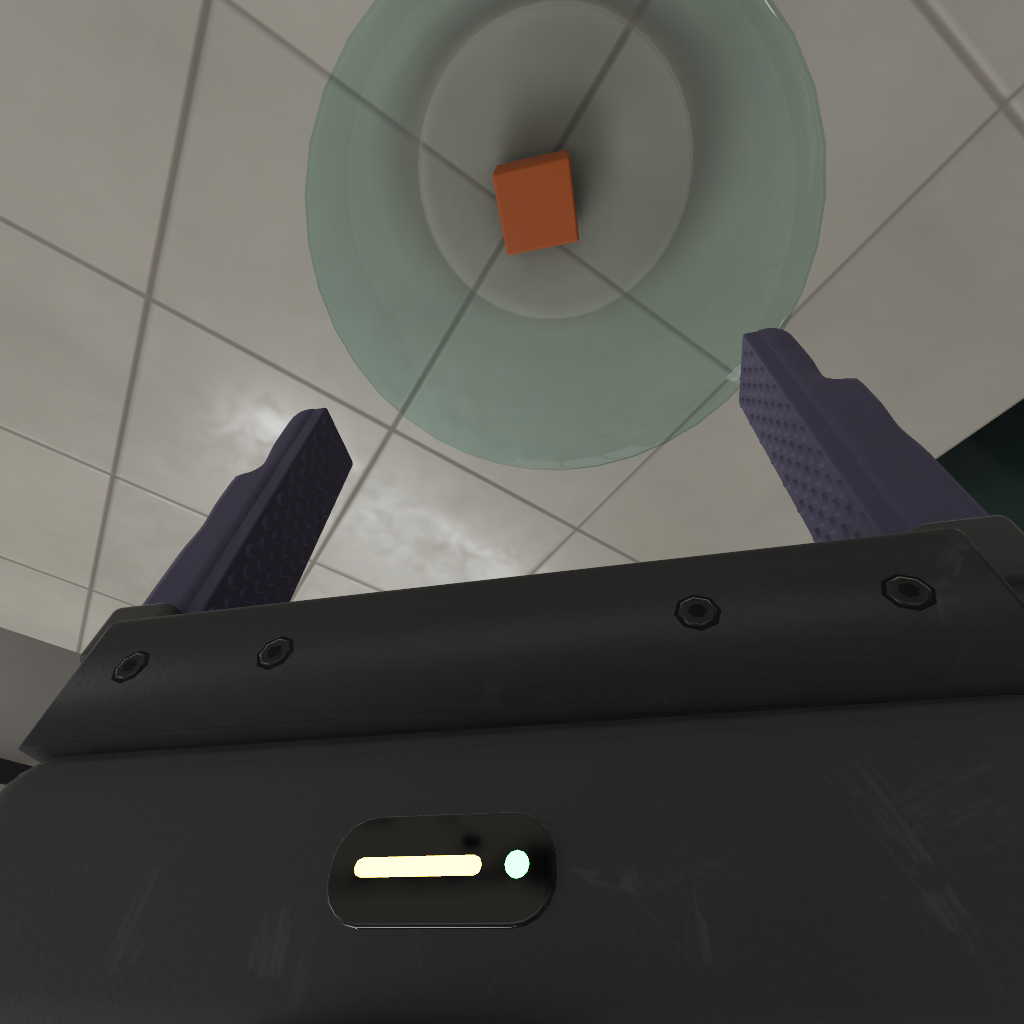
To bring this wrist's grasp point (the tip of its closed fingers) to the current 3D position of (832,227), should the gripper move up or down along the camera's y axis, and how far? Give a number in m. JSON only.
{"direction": "up", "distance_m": 0.174}

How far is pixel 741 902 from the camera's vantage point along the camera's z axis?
0.04m

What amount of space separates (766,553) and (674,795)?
3.1 centimetres

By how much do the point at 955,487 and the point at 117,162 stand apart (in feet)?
1.71

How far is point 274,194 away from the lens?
0.40 meters

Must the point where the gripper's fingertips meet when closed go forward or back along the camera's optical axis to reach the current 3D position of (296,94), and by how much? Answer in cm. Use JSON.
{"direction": "forward", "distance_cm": 20.7}

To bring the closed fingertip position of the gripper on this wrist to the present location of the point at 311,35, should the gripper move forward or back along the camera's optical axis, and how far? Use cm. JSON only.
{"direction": "forward", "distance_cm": 18.7}

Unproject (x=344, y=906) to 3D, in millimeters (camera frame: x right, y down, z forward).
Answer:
(-13, 31, 43)

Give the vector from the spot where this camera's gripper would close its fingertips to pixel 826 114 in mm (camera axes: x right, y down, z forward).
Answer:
(197, -225, 200)

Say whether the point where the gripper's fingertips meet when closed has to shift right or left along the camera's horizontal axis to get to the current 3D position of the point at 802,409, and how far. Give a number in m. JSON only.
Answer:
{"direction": "right", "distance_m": 0.051}

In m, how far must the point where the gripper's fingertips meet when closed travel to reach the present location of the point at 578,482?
0.40

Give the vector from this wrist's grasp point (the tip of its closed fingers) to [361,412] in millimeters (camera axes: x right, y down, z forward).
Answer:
(-145, -63, 359)

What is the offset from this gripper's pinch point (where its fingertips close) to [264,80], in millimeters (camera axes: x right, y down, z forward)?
(-164, -249, 203)

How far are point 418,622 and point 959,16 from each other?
477 mm

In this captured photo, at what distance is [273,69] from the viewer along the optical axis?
1.144 feet

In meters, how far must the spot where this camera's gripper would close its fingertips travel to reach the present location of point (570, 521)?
0.44

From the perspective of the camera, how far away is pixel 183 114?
1.203ft

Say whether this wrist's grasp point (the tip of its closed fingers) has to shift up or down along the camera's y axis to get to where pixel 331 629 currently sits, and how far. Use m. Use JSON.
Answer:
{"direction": "down", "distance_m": 0.044}

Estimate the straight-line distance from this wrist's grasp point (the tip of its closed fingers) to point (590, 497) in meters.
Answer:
0.42

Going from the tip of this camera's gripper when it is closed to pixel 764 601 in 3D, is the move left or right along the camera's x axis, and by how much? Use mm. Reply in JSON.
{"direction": "right", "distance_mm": 23}
